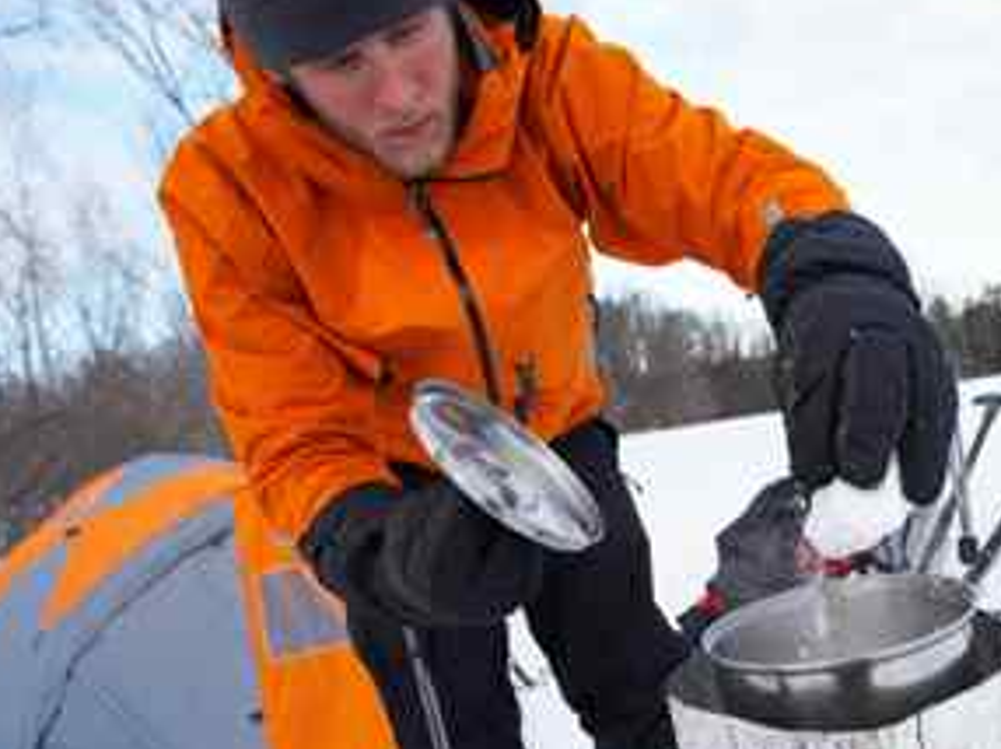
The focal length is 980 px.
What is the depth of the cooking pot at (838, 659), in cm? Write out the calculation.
Edge pixels: (699, 657), (974, 634)
Physical size ≈ 24.0 cm
Size in pixels = √((974 − 699)² + (657 − 634)²) = 276 px
Depth = focal length × physical size ÷ size in pixels = 980 × 24.0 ÷ 276 = 85.2 cm
